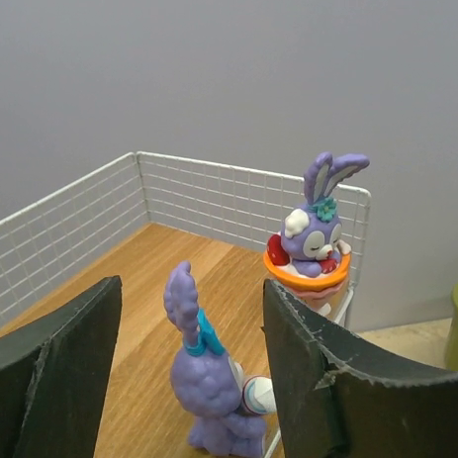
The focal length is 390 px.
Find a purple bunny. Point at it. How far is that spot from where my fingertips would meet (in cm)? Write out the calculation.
Where the fingertips would meet: pixel (190, 287), depth ≈ 14.8 cm
Purple bunny: pixel (312, 229), depth ≈ 20.3 cm
Forward = object depth - fingertip depth = 20.3 - 14.8 = 5.5 cm
Right of the fingertips ≈ 6.1 cm
Down from the fingertips ≈ -2.1 cm
Straight-line distance = sqrt(forward^2 + right^2 + down^2) = sqrt(5.5^2 + 6.1^2 + (-2.1)^2) = 8.5 cm
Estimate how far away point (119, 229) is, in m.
0.338
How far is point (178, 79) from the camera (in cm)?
47.7
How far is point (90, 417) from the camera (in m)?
0.111
